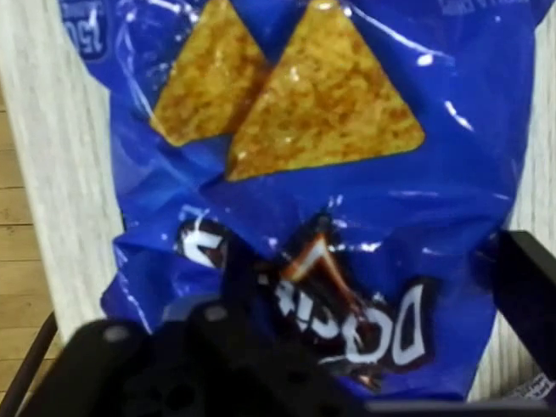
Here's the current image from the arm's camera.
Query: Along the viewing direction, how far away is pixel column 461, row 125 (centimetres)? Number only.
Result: 14.1
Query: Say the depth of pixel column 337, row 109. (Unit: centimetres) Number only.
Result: 13.6
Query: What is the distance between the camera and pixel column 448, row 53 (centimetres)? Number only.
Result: 13.4
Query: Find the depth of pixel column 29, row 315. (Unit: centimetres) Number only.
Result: 101.9
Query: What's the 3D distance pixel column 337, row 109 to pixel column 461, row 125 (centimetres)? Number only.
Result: 2.9
